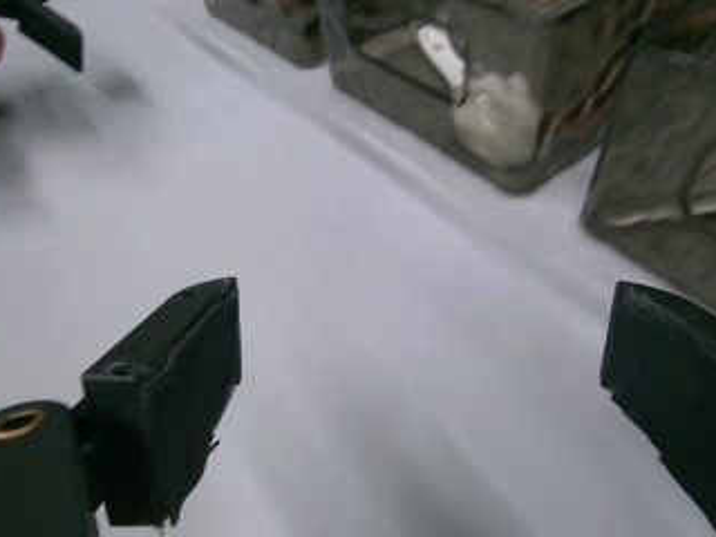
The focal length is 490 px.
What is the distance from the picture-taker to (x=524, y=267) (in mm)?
185

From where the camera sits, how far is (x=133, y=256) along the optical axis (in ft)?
0.72

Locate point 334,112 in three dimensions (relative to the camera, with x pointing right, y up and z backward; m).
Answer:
(-0.013, 0.088, -0.274)

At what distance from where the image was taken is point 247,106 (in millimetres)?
293

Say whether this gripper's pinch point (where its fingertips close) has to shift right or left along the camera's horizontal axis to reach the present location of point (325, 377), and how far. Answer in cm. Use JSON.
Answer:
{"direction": "left", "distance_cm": 2.3}

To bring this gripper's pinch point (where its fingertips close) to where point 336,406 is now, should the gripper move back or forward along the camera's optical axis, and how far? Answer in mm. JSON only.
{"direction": "forward", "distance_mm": 47}

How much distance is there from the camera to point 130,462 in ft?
0.21

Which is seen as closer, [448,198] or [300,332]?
[300,332]

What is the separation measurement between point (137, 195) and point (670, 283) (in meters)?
0.24

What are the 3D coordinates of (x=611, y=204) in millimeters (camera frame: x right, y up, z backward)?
(93, 23, -175)

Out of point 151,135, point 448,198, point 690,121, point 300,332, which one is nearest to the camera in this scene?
point 690,121

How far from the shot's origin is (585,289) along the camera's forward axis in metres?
0.17

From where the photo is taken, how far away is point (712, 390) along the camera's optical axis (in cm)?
6.8

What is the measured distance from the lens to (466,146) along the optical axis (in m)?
0.22

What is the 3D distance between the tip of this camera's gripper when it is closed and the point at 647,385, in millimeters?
50

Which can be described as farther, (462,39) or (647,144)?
(462,39)

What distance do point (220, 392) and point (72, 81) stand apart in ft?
1.16

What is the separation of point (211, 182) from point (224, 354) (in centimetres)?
17.9

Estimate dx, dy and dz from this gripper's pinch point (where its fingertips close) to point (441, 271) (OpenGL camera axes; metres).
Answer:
(0.021, 0.005, -0.078)

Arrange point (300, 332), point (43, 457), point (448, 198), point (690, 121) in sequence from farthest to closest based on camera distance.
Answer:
point (448, 198) > point (300, 332) > point (690, 121) > point (43, 457)

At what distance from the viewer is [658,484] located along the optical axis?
130mm

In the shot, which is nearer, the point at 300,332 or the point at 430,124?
the point at 300,332

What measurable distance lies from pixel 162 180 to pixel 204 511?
172mm

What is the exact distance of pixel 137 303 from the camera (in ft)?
0.66

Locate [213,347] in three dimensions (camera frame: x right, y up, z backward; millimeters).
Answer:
(-24, -13, -82)

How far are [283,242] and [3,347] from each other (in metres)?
0.12

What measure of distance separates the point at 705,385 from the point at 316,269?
0.484 feet
